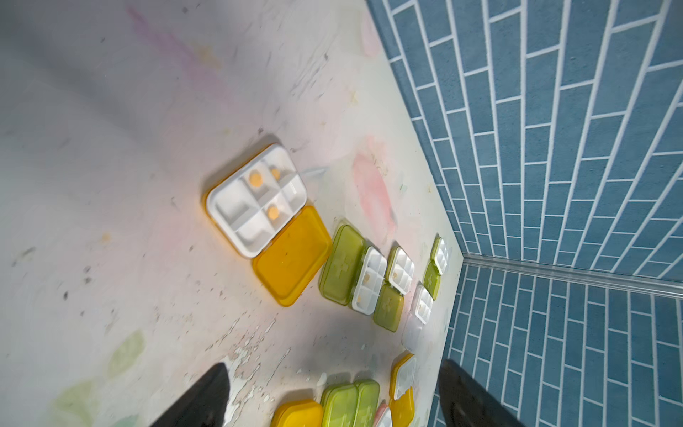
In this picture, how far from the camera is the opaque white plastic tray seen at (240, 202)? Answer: 21.5 cm.
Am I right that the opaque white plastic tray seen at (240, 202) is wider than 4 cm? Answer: Yes.
